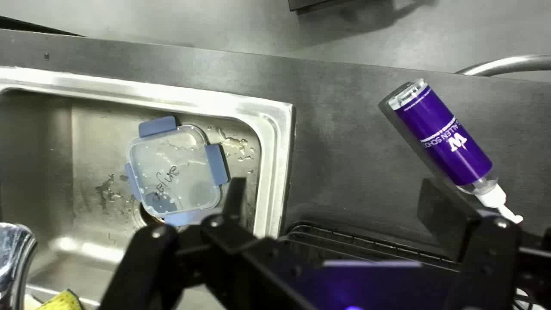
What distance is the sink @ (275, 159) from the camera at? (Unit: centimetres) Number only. 45.3
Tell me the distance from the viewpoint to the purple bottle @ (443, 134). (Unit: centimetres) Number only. 36.5
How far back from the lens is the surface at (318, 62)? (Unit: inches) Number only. 16.5
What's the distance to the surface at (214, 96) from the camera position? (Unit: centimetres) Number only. 44.9
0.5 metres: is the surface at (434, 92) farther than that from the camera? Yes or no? no
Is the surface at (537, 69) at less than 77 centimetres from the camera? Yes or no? yes
